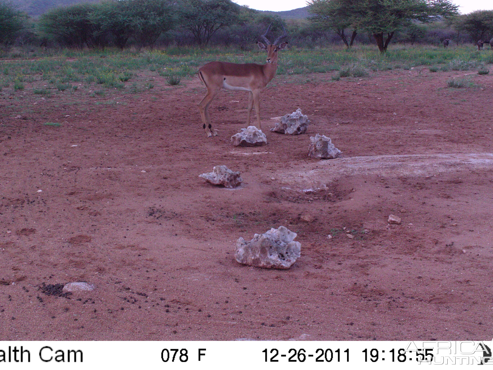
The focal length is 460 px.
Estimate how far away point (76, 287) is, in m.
3.402
